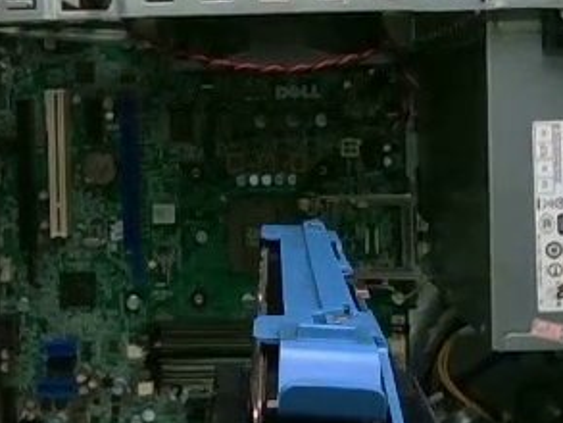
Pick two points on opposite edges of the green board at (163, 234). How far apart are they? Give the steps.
Actual size ≈ 24.2 cm
Endpoints: (1, 238), (416, 228)
Size in the image = √((416 − 1)² + (238 − 228)²) = 415 px
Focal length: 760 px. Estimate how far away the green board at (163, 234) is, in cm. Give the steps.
Distance from the camera = focal length × actual size ÷ size in the image = 760 × 24.2 ÷ 415 = 44.3 cm
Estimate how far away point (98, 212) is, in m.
0.448
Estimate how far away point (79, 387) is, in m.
0.442
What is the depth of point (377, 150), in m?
0.445
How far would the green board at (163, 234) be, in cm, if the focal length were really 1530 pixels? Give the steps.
Distance from the camera = focal length × actual size ÷ size in the image = 1530 × 24.2 ÷ 415 = 89.2 cm
